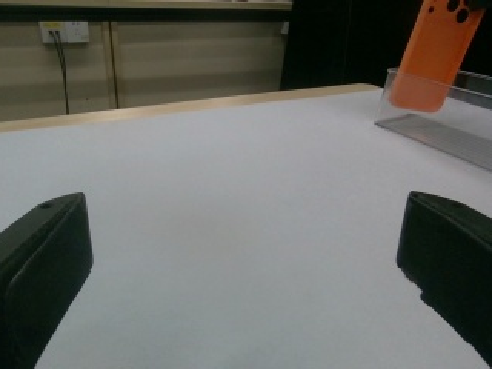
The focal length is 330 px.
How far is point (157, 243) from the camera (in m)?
0.237
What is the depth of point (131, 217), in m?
0.261
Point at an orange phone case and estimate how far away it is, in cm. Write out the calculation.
Position in the image: (446, 23)
Endpoints: (408, 43), (460, 64)
Size in pixels = sqrt((460 - 408)**2 + (64 - 43)**2) = 56 px
Actual size ~ 6.9 cm
Distance = focal length * actual size / size in pixels = 330 * 6.9 / 56 = 40.7 cm
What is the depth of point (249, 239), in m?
0.246
